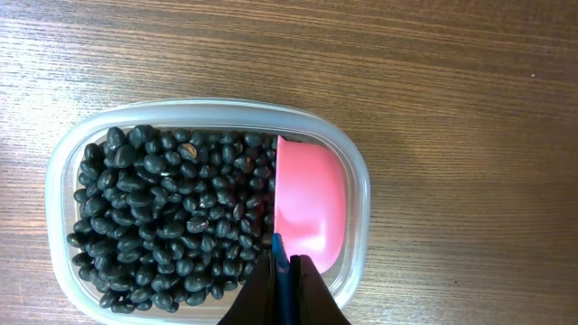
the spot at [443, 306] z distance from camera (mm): 246
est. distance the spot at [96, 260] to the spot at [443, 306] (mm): 260
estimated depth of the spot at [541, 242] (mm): 242
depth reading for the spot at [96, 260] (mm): 148
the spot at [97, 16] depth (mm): 198
